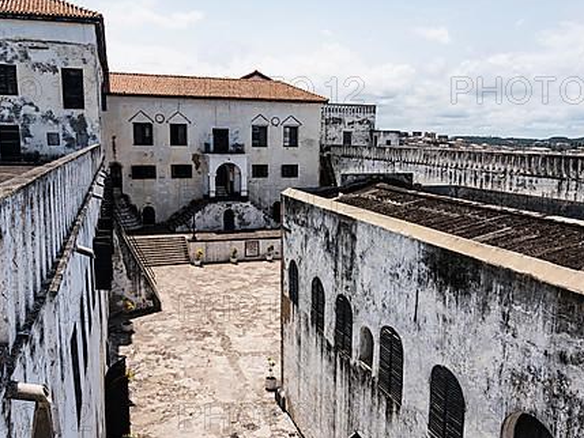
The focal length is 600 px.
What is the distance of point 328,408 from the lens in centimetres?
1204

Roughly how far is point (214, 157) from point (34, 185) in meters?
30.6

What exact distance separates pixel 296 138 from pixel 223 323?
65.9ft

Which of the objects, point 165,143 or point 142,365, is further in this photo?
point 165,143

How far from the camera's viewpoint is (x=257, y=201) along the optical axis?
127ft

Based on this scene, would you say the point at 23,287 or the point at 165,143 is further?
the point at 165,143

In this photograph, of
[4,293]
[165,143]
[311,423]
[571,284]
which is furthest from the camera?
[165,143]

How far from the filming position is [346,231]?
11.1 m

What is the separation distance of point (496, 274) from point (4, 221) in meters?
5.24

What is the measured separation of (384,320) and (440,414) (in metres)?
1.88

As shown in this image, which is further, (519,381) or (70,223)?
(70,223)

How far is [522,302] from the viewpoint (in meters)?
6.53

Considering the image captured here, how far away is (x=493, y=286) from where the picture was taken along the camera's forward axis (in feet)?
23.0

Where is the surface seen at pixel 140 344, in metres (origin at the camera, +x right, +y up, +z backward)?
(-4.78, -3.99, -19.14)

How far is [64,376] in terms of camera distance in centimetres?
619

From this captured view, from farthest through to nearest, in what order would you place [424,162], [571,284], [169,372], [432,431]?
1. [424,162]
2. [169,372]
3. [432,431]
4. [571,284]

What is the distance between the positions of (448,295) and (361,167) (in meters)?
28.9

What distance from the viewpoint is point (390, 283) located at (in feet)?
30.9

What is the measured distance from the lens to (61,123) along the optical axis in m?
23.9

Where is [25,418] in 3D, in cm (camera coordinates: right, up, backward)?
(-190, -142, -432)

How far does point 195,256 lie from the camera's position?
30588 millimetres

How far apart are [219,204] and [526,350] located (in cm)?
2943

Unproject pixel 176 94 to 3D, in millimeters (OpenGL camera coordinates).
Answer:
(-6780, 7305, -35850)
